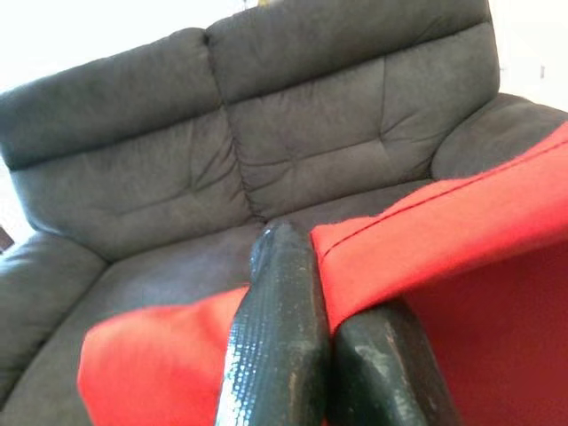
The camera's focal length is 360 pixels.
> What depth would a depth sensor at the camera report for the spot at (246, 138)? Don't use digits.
ninety-five centimetres
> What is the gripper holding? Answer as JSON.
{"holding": "red cloth"}
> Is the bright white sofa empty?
The sofa is dark grey, not white, and nobody is sitting on it.
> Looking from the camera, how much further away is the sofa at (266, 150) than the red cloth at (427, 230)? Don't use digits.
eighty-eight centimetres
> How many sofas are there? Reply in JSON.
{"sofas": 1}
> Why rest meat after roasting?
To help it keep its juices.
